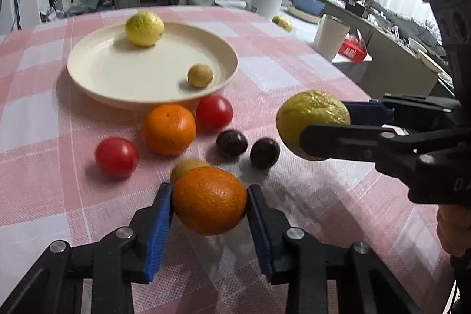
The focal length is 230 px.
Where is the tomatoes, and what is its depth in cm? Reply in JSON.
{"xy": [116, 157], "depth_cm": 14.3}
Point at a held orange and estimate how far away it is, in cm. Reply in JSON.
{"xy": [211, 200], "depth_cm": 10.5}
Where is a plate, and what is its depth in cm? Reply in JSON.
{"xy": [112, 72], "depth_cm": 23.9}
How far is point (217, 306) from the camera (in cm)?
10.5
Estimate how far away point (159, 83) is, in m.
0.238
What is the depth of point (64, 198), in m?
0.135
